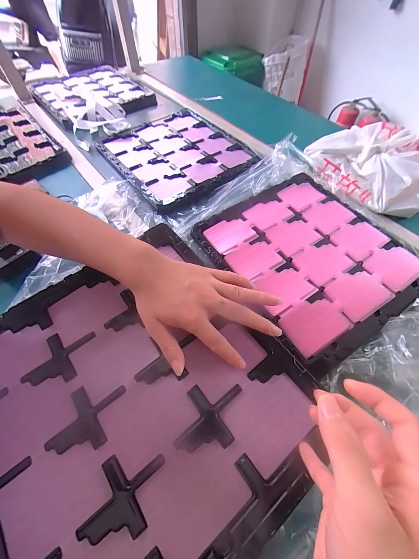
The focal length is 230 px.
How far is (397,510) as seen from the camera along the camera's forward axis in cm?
12.4

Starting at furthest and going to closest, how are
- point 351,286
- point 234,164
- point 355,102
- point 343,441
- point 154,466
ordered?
point 355,102 → point 234,164 → point 351,286 → point 154,466 → point 343,441

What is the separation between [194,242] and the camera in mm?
498

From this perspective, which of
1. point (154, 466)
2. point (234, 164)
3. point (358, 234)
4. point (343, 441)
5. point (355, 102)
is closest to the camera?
point (343, 441)

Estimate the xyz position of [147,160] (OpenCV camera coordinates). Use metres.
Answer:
(-0.170, -0.327, 0.633)

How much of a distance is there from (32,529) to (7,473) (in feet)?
0.184

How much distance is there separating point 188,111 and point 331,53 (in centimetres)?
197.3

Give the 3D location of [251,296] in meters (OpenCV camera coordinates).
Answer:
(0.050, 0.020, 0.276)

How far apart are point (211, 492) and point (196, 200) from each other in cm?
51.6

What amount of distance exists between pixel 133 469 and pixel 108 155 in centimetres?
69.7

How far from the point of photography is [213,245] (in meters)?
0.477

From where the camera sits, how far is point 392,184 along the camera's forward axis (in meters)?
0.504

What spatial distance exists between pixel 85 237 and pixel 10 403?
0.668ft

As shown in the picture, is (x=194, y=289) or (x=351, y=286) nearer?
(x=194, y=289)

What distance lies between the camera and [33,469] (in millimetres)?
227

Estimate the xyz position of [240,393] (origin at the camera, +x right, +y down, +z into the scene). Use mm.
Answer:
(35, 130, 263)

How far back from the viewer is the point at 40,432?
0.803ft

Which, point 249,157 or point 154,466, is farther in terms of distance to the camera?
point 249,157

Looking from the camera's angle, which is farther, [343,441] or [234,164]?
[234,164]

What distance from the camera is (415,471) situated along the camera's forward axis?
13.5 cm

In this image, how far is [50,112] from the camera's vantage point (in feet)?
2.428

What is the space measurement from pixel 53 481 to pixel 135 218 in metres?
0.449

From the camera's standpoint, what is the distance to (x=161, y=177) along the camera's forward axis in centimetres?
58.7
